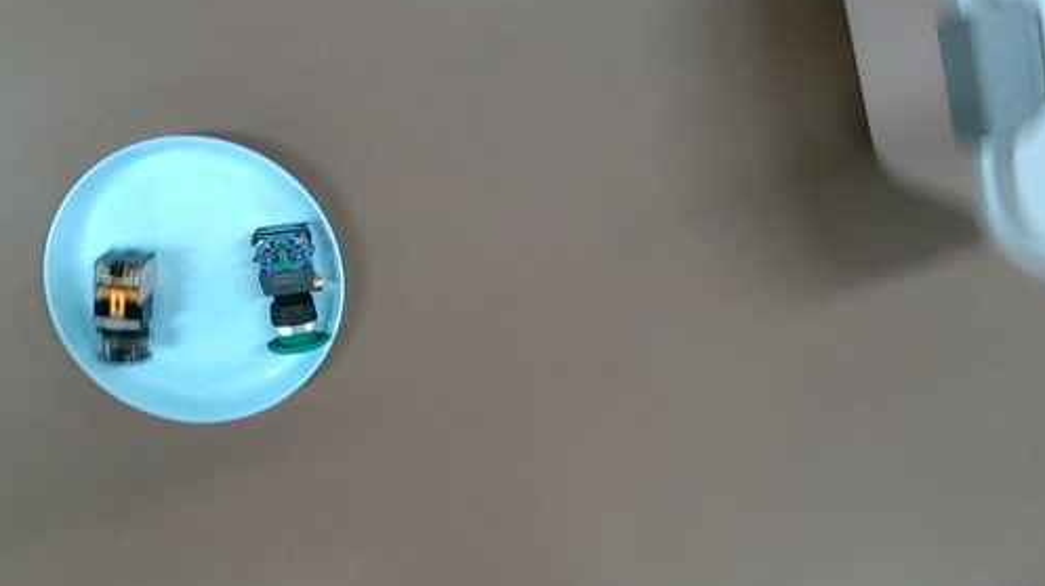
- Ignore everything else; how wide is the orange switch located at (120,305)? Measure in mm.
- 34 millimeters
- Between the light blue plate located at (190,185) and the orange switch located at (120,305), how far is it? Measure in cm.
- 8.5 centimeters
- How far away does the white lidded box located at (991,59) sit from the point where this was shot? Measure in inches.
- 13.9 inches
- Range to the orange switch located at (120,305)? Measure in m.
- 0.491 meters
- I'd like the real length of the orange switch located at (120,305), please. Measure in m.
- 0.070 meters
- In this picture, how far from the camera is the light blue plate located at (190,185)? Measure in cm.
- 50.3 centimeters
